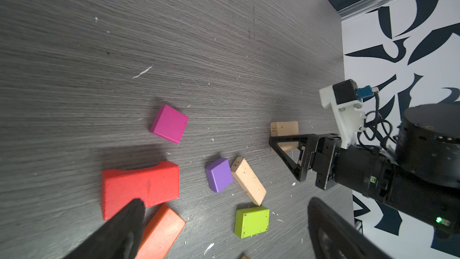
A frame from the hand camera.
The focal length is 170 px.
**Would the magenta cube at (168, 127) survive a crop that discards everything to the right of the gripper?**
Yes

**If a lamp at the camera lit two equally pale objects, which would get less light, the orange block at (163, 229) or the lime green block at (252, 217)?**
The lime green block

**If you faced the camera, which of your ears, left or right, would be nearer to the red block at (151, 184)?**
Right

**If the image were spun a whole turn in its own plane, would the orange block at (163, 229) lie to the left or right of the lime green block at (252, 217)?**
Left

**If the camera photo were rotated 180 degrees, which side of the red block at (151, 184) would the lime green block at (252, 217) appear on: left or right?**
Left

**Of the gripper's right or left sides in the wrist camera view, which one has the orange block at (163, 229)?**
Left

